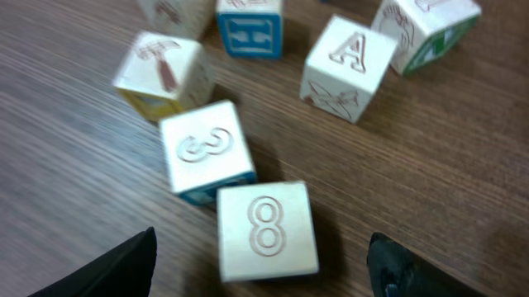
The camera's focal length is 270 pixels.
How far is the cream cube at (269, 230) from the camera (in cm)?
9.2
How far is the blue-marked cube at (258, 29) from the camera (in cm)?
13.5
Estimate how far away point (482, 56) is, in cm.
14.7
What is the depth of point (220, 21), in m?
0.130
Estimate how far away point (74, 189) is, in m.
0.128
